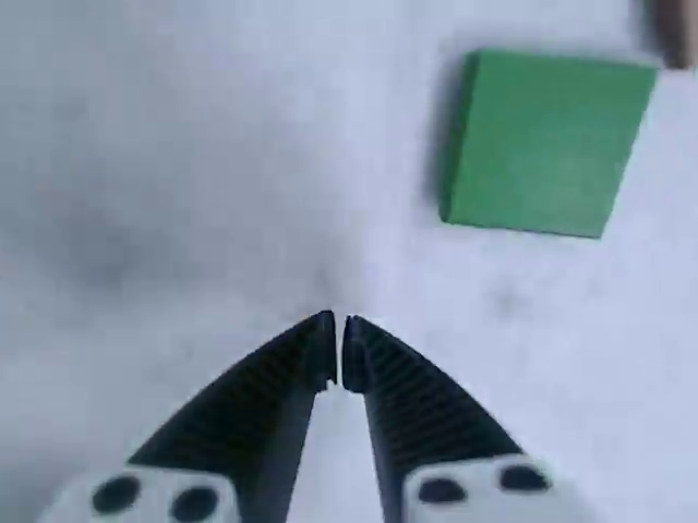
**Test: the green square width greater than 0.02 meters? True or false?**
true

